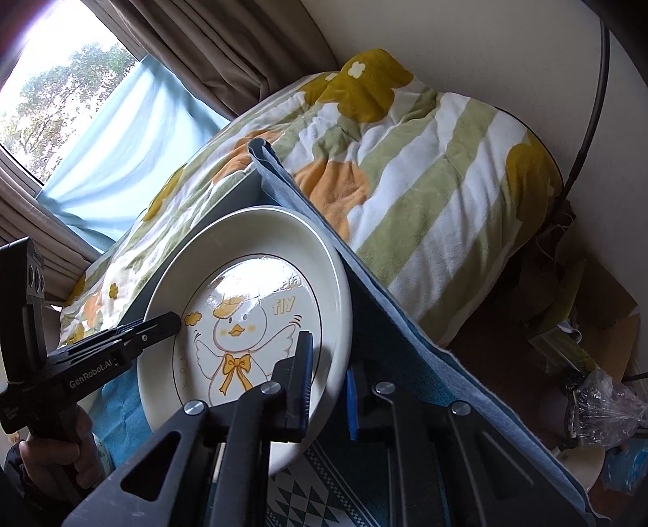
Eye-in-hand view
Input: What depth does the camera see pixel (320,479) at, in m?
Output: Estimated at 0.097 m.
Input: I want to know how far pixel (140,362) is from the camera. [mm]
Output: The camera is 136 mm from pixel (140,362).
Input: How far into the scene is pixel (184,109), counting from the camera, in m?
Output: 0.867 m or so.
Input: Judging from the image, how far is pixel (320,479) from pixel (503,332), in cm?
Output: They're about 74.0 cm apart.
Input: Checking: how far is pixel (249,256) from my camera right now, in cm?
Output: Roughly 17.0 cm.
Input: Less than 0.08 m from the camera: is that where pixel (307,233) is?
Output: no
